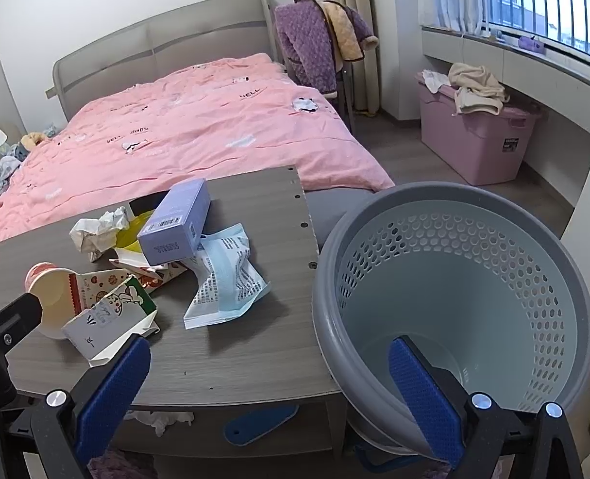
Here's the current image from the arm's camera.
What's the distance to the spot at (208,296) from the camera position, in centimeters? The range from the camera to the spot at (208,296) is 21.2 centimeters.
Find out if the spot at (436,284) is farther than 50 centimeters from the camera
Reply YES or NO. NO.
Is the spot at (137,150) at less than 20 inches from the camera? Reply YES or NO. NO.
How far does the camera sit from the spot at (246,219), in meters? The z-distance from the camera to the spot at (246,219) is 0.329 meters.
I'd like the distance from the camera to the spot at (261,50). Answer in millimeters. The spot at (261,50) is at a depth of 1897 millimeters.
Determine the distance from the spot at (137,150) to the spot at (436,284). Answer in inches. The 3D distance between the spot at (137,150) and the spot at (436,284) comes to 33.9 inches.
